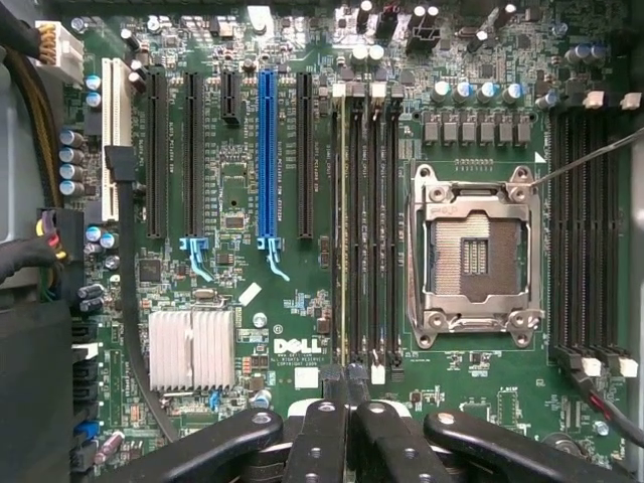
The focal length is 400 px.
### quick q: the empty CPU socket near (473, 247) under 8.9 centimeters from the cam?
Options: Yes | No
No

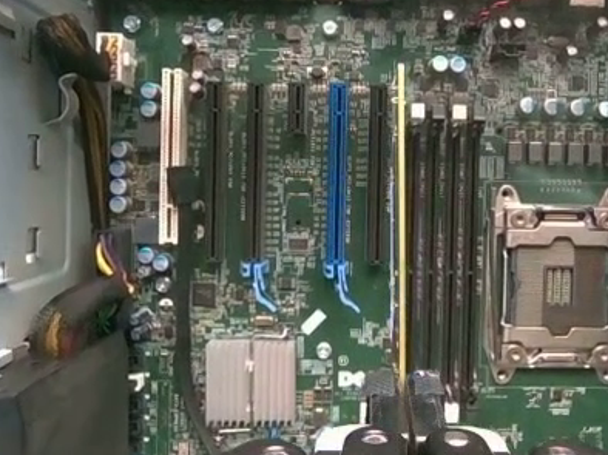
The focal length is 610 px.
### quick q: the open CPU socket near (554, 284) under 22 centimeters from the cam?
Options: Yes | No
No

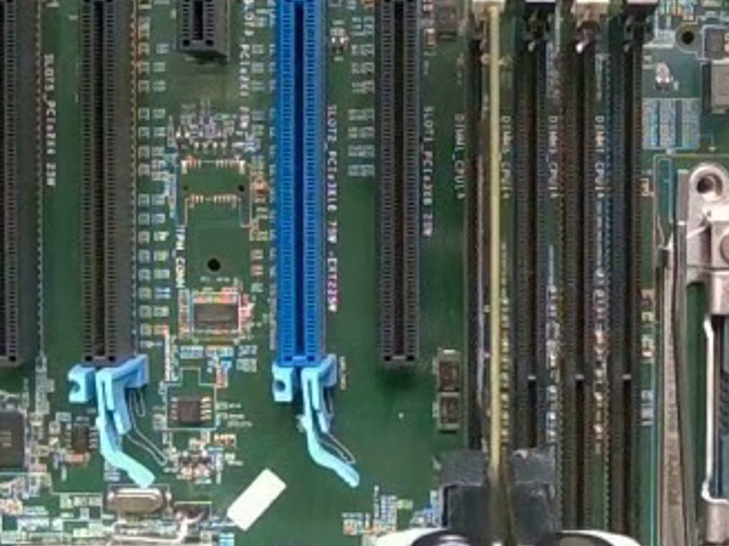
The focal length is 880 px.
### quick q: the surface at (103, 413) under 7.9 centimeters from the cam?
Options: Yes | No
No

